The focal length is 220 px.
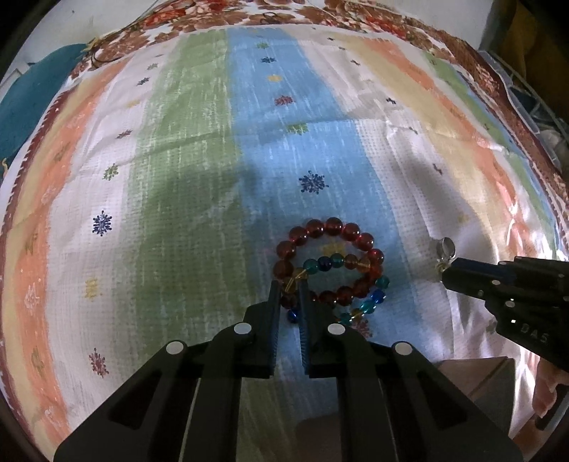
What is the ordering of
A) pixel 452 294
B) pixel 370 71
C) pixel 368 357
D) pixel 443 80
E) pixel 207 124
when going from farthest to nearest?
pixel 443 80
pixel 370 71
pixel 207 124
pixel 452 294
pixel 368 357

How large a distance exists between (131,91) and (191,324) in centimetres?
32.3

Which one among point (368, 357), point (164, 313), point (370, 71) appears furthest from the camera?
point (370, 71)

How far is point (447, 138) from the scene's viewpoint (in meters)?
0.213

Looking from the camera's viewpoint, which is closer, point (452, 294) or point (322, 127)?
point (452, 294)

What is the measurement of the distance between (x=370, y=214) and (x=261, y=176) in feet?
0.295

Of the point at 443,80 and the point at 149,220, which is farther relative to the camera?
the point at 443,80

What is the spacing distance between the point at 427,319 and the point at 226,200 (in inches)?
7.12

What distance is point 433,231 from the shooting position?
160 mm

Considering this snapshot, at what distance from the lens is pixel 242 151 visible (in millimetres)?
175

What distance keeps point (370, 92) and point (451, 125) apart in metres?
0.141

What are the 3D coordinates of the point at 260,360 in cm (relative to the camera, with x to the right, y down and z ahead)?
(-0.9, 4.3, 6.5)

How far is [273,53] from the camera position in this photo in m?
0.251

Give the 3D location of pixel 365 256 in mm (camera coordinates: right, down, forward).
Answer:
(55, 15, 148)

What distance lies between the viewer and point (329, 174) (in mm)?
173

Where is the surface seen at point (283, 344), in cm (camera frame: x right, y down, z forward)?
(-0.3, 6.8, 12.4)

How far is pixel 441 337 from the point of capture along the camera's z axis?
131mm

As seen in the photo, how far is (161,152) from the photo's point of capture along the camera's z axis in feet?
0.555

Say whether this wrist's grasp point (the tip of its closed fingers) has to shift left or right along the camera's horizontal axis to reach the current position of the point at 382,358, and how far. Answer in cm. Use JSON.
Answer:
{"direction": "right", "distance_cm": 3.4}

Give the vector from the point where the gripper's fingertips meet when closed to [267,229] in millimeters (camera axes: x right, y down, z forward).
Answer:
(-14, -39, 23)

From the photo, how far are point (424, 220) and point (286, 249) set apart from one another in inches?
4.85

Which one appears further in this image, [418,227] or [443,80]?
[443,80]

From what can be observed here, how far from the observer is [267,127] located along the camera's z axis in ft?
0.615

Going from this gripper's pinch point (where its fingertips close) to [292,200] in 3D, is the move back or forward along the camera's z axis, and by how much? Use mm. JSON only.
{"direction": "forward", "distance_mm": 32}

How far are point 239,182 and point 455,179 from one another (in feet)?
0.741

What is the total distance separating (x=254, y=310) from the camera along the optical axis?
94 mm

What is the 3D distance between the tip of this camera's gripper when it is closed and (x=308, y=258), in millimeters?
30
